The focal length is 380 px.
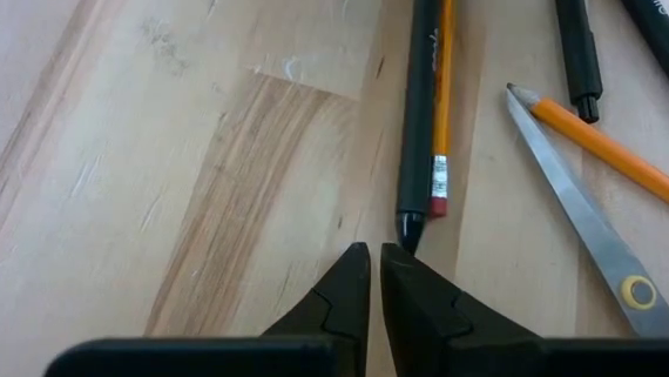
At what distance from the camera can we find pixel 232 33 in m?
0.149

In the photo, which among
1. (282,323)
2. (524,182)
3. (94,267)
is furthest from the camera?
(524,182)

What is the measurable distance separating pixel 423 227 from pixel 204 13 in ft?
0.383

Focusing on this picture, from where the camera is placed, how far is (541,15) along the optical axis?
16.4 cm

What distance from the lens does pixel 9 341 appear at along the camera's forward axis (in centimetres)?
10.6

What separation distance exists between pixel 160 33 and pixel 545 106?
149 millimetres

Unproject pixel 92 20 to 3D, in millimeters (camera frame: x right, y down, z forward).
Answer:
(-89, -61, 140)

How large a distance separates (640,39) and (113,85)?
21.8 centimetres

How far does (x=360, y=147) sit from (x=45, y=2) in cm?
12.6

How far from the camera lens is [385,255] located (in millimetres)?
97

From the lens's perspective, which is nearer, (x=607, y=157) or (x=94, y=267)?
(x=94, y=267)

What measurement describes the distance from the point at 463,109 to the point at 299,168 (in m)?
0.068

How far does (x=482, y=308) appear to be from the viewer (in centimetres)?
6.7

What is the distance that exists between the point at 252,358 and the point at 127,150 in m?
0.115

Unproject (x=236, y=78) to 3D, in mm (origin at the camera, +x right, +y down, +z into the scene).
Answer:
(-37, -41, 143)

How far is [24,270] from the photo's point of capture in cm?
11.2

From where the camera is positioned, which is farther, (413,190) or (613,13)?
(613,13)

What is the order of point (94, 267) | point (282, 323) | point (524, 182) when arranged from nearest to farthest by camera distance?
1. point (282, 323)
2. point (94, 267)
3. point (524, 182)

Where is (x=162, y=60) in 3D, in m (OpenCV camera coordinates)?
(-0.063, -0.047, 0.140)

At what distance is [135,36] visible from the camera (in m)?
0.141

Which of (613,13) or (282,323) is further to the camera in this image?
(613,13)

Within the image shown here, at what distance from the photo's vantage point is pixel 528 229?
137 mm

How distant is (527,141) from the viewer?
14.2 centimetres
